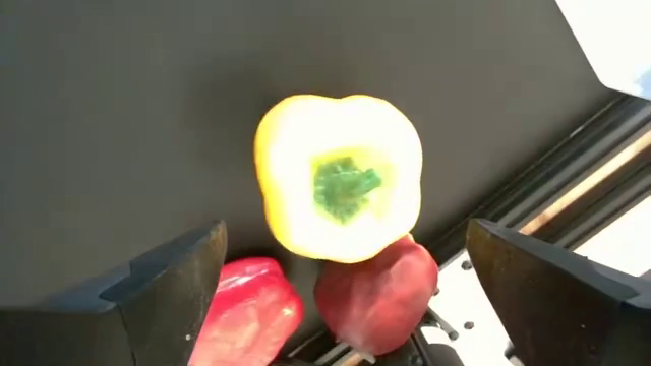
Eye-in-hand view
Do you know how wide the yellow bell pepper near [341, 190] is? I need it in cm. 6.8 cm
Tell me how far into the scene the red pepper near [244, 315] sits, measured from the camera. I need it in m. 0.185 m
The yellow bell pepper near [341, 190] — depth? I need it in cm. 13.3 cm
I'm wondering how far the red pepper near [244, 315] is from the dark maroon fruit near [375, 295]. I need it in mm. 75 mm
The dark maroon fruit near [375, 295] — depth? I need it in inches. 7.3 in
